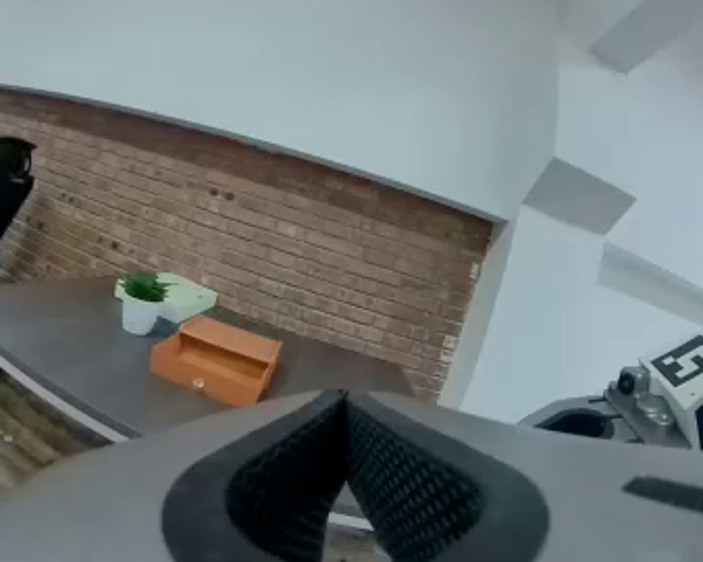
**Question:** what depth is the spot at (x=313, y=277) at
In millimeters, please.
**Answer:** ~1253 millimeters

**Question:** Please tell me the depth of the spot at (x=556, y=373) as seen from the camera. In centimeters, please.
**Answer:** ~111.2 centimeters

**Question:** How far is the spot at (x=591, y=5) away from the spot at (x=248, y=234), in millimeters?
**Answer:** ~1771 millimeters

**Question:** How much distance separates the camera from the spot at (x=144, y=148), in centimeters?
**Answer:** ~117.4 centimeters

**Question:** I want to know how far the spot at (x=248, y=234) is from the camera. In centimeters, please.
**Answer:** ~122.7 centimeters

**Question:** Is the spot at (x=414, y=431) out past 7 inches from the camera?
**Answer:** Nope

